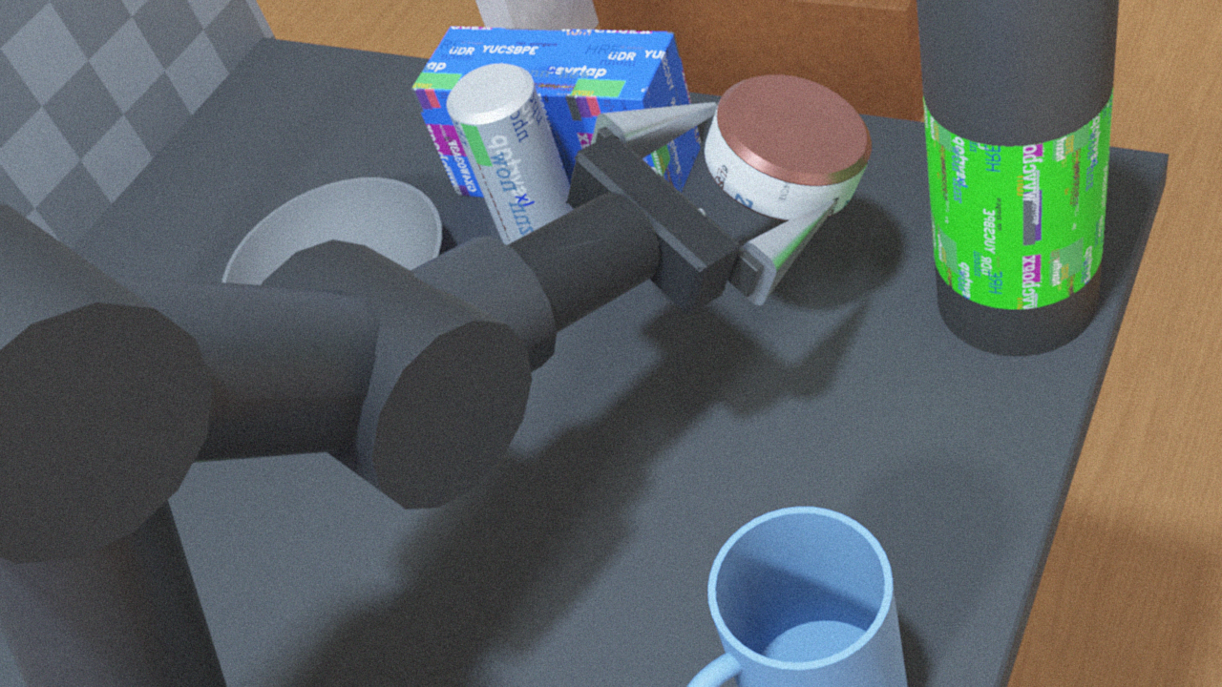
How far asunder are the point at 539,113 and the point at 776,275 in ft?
0.699

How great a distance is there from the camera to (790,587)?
0.616 meters

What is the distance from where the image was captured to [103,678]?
1.501ft

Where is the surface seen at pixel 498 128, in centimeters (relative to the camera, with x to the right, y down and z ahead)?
(-6.5, -12.4, 75.6)

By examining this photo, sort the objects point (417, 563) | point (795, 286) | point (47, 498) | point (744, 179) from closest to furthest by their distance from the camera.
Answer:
point (47, 498)
point (744, 179)
point (417, 563)
point (795, 286)

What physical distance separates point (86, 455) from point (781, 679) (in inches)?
11.26

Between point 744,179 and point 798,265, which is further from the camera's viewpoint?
point 798,265

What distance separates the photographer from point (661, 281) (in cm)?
64.1

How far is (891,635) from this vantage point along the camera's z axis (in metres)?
0.546

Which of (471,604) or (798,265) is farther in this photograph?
(798,265)

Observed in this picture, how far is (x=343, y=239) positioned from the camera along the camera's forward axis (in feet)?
2.963

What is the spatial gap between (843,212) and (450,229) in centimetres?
26.8

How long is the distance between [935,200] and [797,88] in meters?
0.098

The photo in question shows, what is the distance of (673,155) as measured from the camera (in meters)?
0.847

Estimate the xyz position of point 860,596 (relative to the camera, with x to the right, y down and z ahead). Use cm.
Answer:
(11.6, 11.7, 60.7)

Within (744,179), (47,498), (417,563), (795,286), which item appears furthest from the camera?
(795,286)

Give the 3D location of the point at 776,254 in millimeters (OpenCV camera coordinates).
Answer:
(80, -43, 631)

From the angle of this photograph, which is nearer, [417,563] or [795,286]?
[417,563]

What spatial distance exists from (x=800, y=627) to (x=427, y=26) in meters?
2.252

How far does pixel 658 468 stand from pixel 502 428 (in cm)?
18.3

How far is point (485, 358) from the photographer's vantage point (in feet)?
1.762

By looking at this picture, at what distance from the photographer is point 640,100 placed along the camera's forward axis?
788mm

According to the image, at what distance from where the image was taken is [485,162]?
778 millimetres
